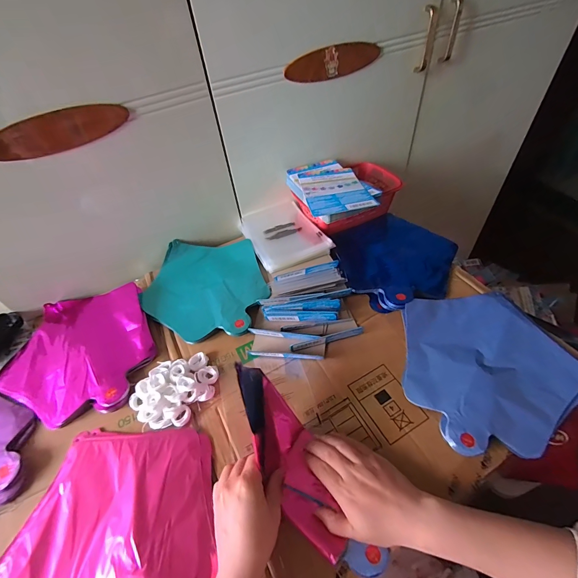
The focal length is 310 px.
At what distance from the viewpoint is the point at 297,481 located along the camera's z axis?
378mm

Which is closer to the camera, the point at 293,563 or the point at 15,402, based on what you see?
the point at 293,563

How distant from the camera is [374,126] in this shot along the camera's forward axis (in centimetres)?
73.8

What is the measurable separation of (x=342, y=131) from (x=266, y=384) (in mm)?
607

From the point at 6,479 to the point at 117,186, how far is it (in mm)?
483

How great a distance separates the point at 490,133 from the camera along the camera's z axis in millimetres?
1116

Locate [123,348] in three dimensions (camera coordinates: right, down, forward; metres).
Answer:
(-0.268, 0.096, 0.509)

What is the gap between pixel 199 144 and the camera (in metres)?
0.651

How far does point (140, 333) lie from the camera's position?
0.529 meters

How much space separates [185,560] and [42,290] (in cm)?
50.5

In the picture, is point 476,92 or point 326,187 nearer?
point 326,187

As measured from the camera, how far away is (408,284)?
21.20 inches

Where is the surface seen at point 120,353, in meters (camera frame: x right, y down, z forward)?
(-0.269, 0.103, 0.502)

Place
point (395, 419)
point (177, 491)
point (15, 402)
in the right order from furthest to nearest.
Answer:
1. point (15, 402)
2. point (395, 419)
3. point (177, 491)

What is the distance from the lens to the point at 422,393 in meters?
0.429

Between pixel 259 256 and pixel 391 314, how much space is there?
26.4 cm

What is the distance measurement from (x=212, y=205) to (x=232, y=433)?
0.483 meters

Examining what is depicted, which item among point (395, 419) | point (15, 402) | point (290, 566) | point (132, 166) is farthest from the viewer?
point (132, 166)

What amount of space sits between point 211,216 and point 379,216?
1.243 ft

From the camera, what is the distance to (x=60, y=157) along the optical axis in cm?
52.9

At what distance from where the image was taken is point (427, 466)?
0.383 m

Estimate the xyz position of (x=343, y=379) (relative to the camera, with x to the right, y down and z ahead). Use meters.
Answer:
(0.080, 0.132, 0.457)

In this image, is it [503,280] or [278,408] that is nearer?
[278,408]
